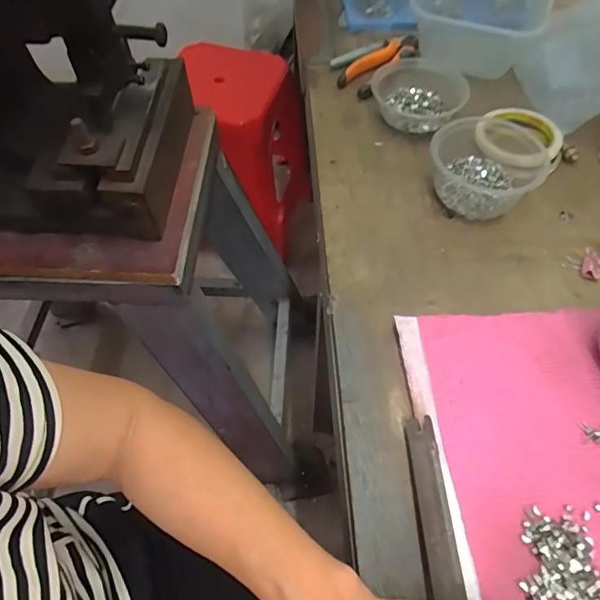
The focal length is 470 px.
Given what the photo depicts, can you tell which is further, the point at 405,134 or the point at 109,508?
the point at 405,134

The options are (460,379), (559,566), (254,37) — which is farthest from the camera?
(254,37)

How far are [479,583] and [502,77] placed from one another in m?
0.606

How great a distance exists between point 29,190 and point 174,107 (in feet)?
0.668

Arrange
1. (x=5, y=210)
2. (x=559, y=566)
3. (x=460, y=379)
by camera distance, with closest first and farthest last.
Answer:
1. (x=559, y=566)
2. (x=460, y=379)
3. (x=5, y=210)

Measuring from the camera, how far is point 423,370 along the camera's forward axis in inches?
15.69

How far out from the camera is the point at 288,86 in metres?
1.151

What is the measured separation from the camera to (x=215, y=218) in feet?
2.651

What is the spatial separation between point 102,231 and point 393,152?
0.353m

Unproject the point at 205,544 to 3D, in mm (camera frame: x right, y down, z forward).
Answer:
(-62, 159, 304)

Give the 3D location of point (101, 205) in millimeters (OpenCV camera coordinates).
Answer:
(-212, -101, 497)

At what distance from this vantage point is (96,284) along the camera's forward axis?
53.1 cm

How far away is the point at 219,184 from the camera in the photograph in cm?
71.8

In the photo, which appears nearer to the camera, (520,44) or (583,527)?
(583,527)

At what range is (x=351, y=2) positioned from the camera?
2.364ft

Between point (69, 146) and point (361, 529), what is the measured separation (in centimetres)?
43.1

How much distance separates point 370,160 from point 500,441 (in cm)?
33.9

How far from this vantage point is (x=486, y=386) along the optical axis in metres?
0.393

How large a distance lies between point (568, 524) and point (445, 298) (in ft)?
0.674

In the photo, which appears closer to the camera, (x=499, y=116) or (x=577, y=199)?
(x=577, y=199)

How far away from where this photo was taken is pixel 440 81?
1.996 ft

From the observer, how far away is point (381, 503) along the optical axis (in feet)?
1.175

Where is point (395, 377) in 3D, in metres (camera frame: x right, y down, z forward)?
(0.084, 0.068, 0.407)
